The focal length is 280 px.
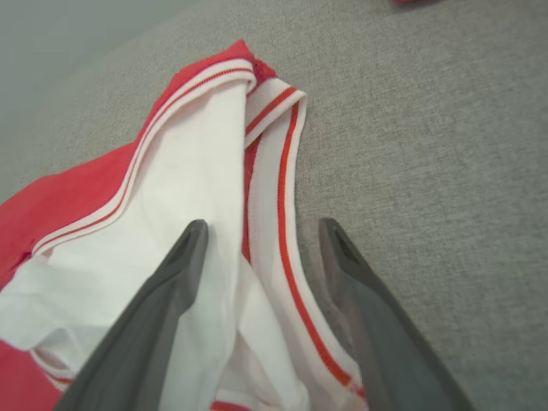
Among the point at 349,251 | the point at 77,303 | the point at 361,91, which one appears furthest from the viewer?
the point at 361,91

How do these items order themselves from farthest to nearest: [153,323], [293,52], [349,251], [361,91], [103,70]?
[103,70] → [293,52] → [361,91] → [349,251] → [153,323]

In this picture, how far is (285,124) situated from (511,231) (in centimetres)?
9.8

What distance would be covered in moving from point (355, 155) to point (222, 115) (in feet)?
0.190

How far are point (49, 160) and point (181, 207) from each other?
0.203 metres

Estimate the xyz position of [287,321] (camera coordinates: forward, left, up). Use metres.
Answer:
(0.102, -0.005, -0.042)

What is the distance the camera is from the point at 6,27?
514 mm

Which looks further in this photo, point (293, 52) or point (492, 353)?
point (293, 52)

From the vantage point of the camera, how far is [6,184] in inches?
9.80

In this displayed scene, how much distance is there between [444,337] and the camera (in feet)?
0.287

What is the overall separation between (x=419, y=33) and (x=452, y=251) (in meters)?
0.106

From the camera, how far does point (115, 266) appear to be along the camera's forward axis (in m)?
0.119

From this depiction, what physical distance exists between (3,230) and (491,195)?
0.272 meters

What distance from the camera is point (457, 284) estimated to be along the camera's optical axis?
0.091 meters

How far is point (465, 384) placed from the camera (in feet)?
0.269

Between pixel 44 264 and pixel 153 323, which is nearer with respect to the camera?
pixel 153 323

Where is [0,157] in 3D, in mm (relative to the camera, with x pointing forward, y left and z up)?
(297, 323, 57)

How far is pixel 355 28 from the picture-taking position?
15.6 cm

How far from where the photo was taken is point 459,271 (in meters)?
0.093

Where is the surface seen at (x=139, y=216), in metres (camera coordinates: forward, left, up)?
(0.128, 0.064, -0.005)

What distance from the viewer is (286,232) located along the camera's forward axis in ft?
0.383

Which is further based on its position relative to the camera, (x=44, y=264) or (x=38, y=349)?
(x=44, y=264)

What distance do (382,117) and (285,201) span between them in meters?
0.055
